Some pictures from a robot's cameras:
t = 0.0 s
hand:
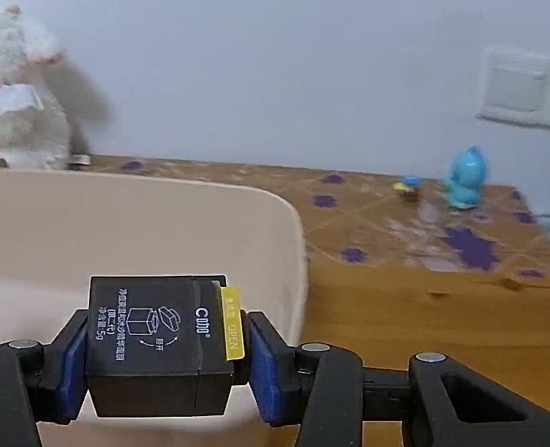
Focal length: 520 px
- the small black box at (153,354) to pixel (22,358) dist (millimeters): 33
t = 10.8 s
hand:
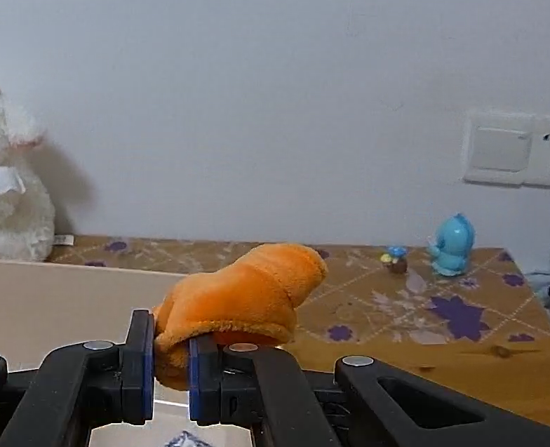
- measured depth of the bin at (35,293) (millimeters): 354
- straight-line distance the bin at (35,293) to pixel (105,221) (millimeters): 291
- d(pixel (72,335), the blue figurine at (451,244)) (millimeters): 403
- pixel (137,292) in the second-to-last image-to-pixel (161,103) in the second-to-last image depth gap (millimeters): 482
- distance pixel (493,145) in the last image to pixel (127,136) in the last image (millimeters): 439
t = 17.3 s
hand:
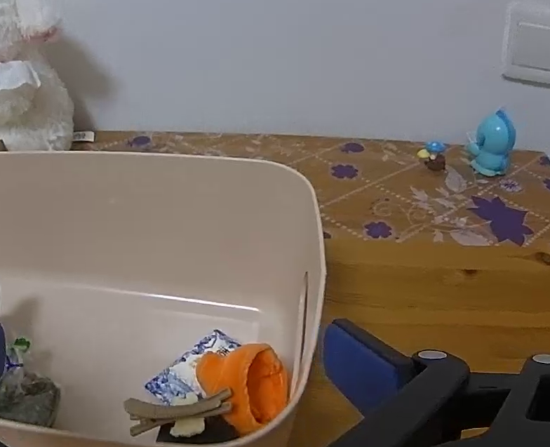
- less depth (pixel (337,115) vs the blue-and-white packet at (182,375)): blue-and-white packet at (182,375)
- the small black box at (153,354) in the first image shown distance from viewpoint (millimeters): 116
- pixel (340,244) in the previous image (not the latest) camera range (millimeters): 640
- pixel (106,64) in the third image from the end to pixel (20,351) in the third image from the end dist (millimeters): 558
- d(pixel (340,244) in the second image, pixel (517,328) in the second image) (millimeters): 242
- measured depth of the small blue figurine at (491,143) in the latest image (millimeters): 514
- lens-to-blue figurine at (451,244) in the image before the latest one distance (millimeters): 561
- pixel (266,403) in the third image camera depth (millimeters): 268
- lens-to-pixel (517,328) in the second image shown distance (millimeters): 489
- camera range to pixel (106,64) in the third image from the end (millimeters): 583
